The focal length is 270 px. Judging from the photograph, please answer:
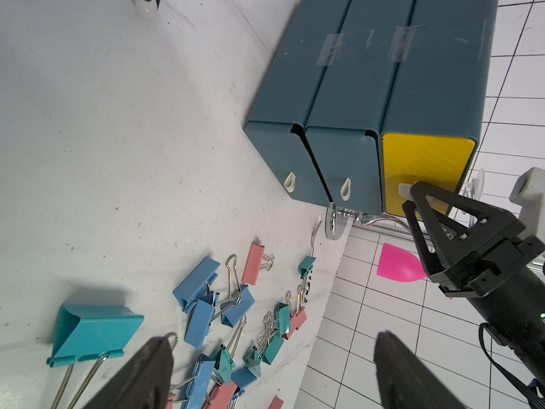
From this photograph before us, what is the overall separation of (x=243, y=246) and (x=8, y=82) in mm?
279

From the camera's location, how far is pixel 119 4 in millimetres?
172

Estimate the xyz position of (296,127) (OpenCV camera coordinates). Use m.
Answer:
(0.025, -0.075, 0.281)

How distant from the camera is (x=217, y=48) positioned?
257mm

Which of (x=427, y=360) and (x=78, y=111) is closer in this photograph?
(x=78, y=111)

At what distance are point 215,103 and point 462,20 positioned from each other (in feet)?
0.791

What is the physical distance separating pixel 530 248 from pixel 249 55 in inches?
11.58

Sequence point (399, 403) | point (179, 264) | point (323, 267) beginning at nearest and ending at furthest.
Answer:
point (399, 403) → point (179, 264) → point (323, 267)

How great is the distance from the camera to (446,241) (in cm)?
21.4

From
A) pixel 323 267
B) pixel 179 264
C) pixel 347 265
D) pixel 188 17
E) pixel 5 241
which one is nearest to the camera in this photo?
pixel 5 241

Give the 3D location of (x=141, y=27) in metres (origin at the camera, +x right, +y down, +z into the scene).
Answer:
(-0.095, -0.120, 0.189)

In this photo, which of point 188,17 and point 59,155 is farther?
point 188,17

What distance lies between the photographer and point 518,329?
0.194m

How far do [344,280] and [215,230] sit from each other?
2.384 ft

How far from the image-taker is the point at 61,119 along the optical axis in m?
0.158

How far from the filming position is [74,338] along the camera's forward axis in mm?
174

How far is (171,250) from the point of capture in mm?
258

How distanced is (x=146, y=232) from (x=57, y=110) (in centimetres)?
10.6

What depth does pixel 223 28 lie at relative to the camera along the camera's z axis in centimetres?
25.8

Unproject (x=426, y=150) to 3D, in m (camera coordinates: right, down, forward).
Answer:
(0.132, -0.044, 0.236)

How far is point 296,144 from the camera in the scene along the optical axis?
0.292 meters

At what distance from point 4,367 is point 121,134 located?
150 mm
